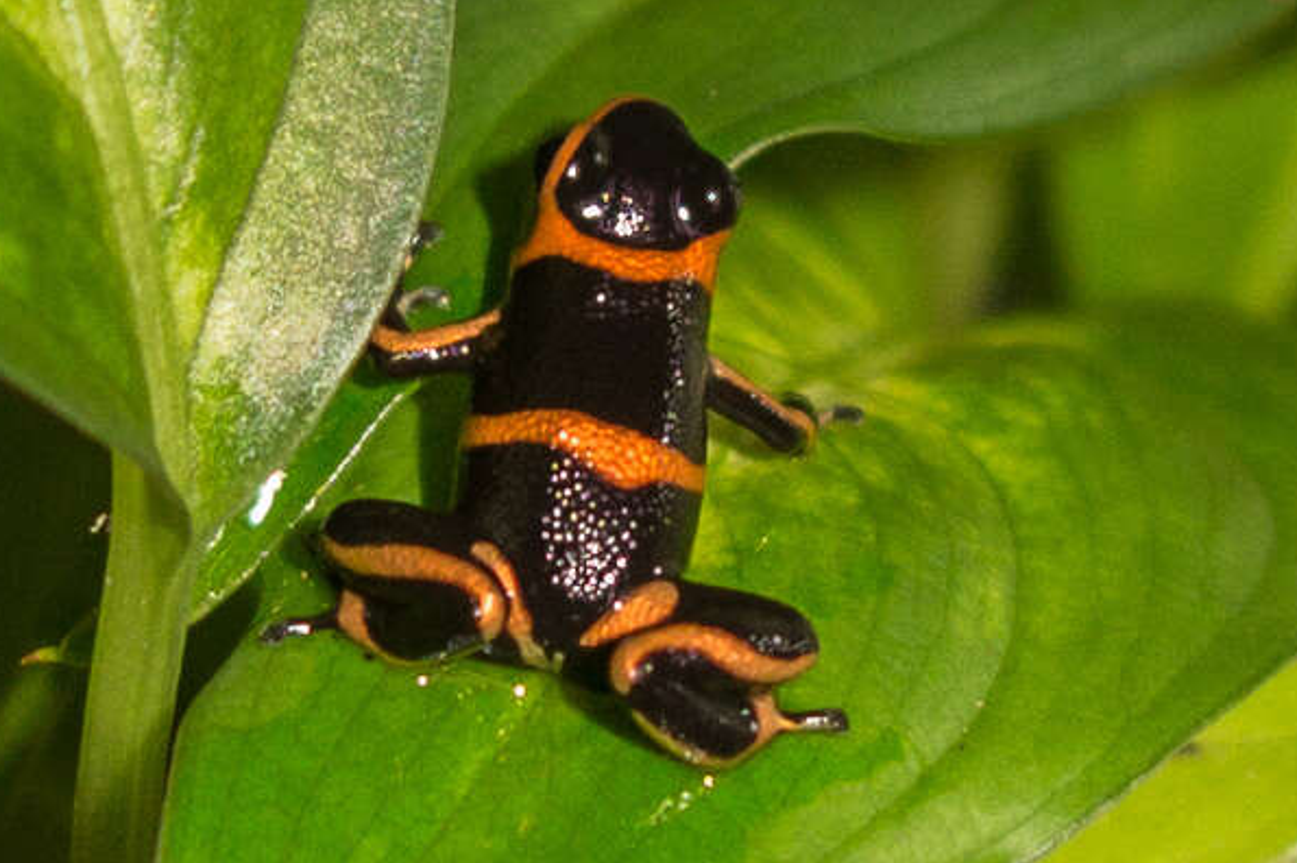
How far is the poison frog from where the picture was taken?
10.7 centimeters
